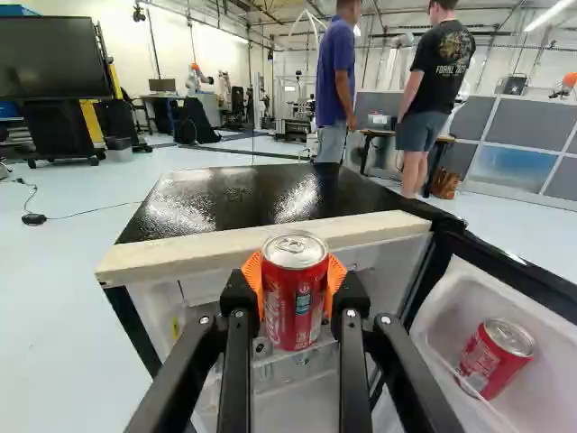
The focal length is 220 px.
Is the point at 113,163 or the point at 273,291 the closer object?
the point at 273,291

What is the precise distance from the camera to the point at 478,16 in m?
5.473

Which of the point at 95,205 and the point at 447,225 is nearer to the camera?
the point at 447,225

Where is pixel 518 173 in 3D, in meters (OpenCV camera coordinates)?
(2.868, -0.684, 2.731)

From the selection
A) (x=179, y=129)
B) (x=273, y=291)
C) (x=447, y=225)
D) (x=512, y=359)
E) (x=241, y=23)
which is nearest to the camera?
(x=273, y=291)

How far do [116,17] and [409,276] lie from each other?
7.701m

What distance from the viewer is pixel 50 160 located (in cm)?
321.2

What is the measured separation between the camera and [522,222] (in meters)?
2.267

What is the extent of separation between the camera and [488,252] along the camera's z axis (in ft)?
0.922

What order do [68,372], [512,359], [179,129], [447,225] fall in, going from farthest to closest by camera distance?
[179,129]
[68,372]
[447,225]
[512,359]

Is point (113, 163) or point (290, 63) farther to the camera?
point (290, 63)

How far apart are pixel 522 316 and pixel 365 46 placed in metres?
8.386

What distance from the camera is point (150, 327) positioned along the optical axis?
10.61 inches

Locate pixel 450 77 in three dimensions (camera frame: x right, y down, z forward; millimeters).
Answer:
(1207, -1178, 1671)

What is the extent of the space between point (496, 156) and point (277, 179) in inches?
140.67

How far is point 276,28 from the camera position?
669.6cm

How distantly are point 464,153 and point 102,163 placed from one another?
17.641ft

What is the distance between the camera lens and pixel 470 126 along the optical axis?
2772 mm

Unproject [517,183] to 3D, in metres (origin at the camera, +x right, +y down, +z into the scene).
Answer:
(2.895, -0.563, 2.773)

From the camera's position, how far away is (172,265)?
23.1 cm

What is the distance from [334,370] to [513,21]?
9137mm

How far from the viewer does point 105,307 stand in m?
1.063

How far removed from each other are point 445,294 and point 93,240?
2115mm
